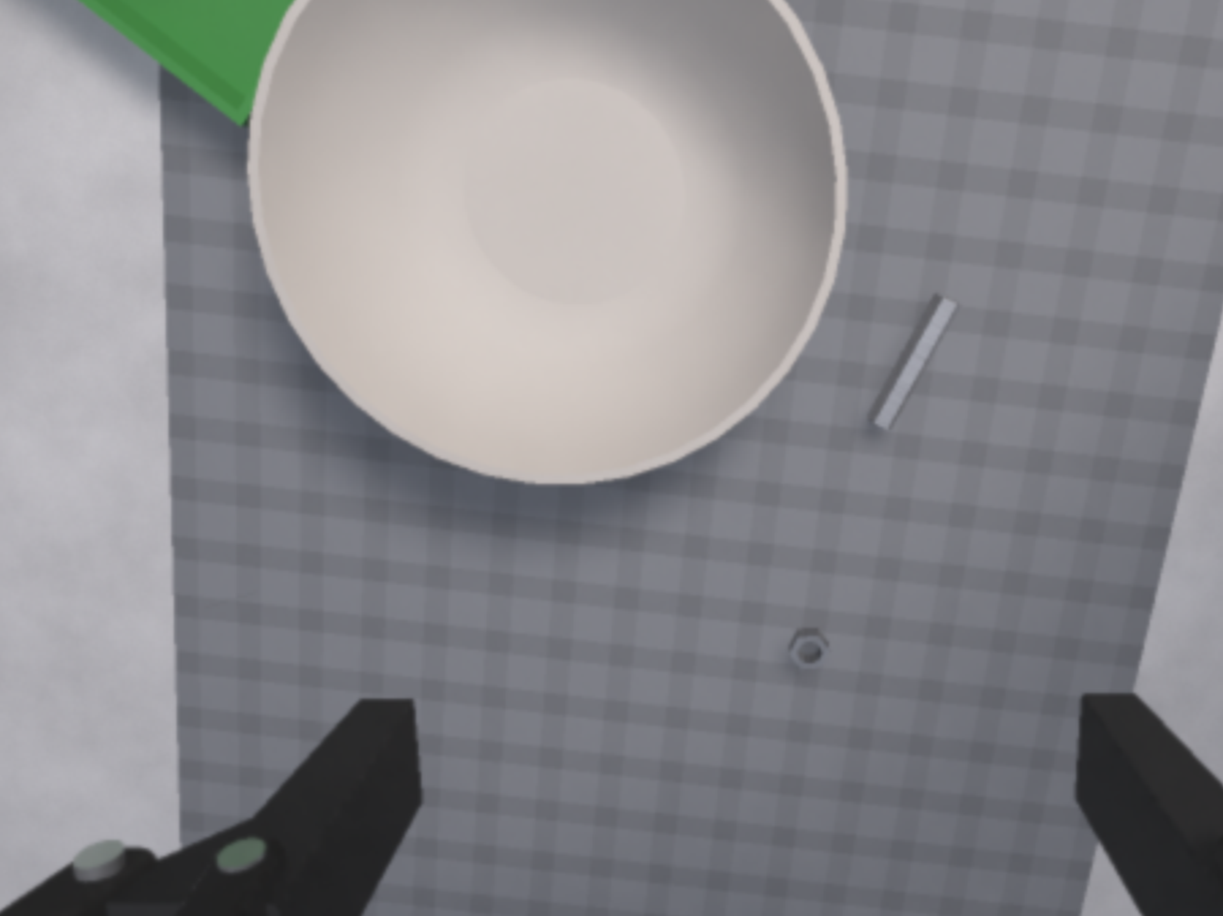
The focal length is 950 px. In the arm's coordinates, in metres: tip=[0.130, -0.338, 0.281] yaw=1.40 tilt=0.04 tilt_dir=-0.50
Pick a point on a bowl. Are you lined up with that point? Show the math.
Bowl: at (547, 178)
Going straight down, the gripper lands at: (750, 409)
Offset right in the image ≈ -0.067 m
Offset up in the image ≈ 0.080 m
Image right, in the arm's axes = (cos(yaw), sin(yaw)) = (cos(1.40), sin(1.40)) = (0.170, 0.985)
Image up, in the arm's axes = (-sin(yaw), cos(yaw)) = (-0.985, 0.170)
Move = offset right * image right + offset up * image up = -0.067 * (0.170, 0.985) + 0.080 * (-0.985, 0.170) = (-0.090, -0.052) m
Target = tip + move = (0.130, -0.338) + (-0.090, -0.052) = (0.040, -0.390) m
Distance to move = sqrt((-0.090)^2 + (-0.052)^2) = 0.104 m
Lined up (within 0.02 m)? 0.104 >= 0.02, so no
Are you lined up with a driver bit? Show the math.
Driver bit: at (914, 360)
Going straight down, the gripper lands at: (750, 409)
Offset right in the image ≈ 0.054 m
Offset up in the image ≈ 0.020 m
Image right, in the arm's axes = (cos(yaw), sin(yaw)) = (cos(1.40), sin(1.40)) = (0.170, 0.985)
Image up, in the arm's axes = (-sin(yaw), cos(yaw)) = (-0.985, 0.170)
Move = offset right * image right + offset up * image up = 0.054 * (0.170, 0.985) + 0.020 * (-0.985, 0.170) = (-0.011, 0.057) m
Target = tip + move = (0.130, -0.338) + (-0.011, 0.057) = (0.119, -0.281) m
Distance to move = sqrt((-0.011)^2 + 0.057^2) = 0.058 m
Lined up (within 0.02 m)? 0.058 >= 0.02, so no
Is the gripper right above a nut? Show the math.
Nut: at (808, 659)
Going straight down, the gripper lands at: (750, 409)
Offset right in the image ≈ 0.020 m
Offset up in the image ≈ -0.094 m
Image right, in the arm's axes = (cos(yaw), sin(yaw)) = (cos(1.40), sin(1.40)) = (0.170, 0.985)
Image up, in the arm's axes = (-sin(yaw), cos(yaw)) = (-0.985, 0.170)
Move = offset right * image right + offset up * image up = 0.020 * (0.170, 0.985) + (-0.094) * (-0.985, 0.170) = (0.096, 0.004) m
Target = tip + move = (0.130, -0.338) + (0.096, 0.004) = (0.226, -0.334) m
Distance to move = sqrt(0.096^2 + 0.004^2) = 0.096 m
Lined up (within 0.02 m)? 0.096 >= 0.02, so no
